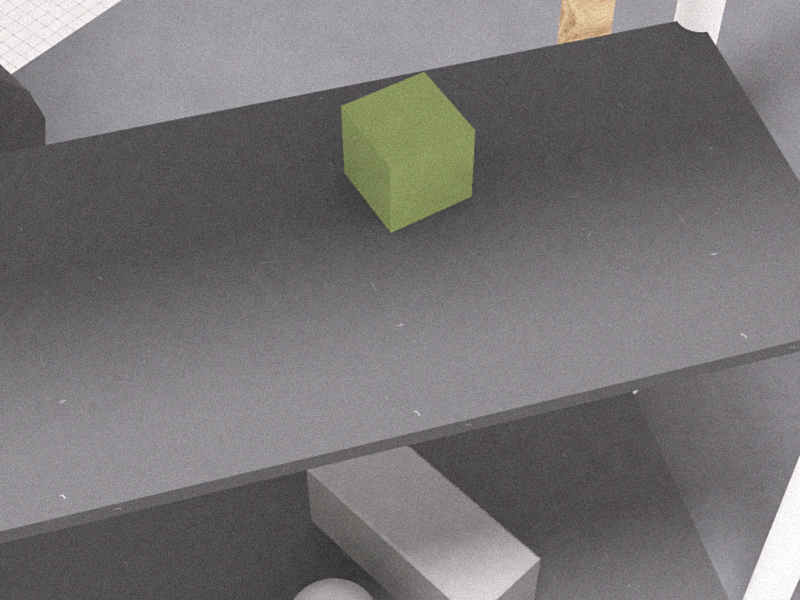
Find the depth of the cube at (408, 151).
47cm
depth of the point at (323, 540)
69cm
Let me know the depth of the point at (58, 172).
51cm
How far off is the point at (679, 155) from whoever took this picture?
52cm
Find the depth of the point at (735, 540).
70cm
I'd like the distance from the camera to the point at (113, 594).
67cm
which is nearer, the point at (546, 515) or the point at (603, 61)
the point at (603, 61)
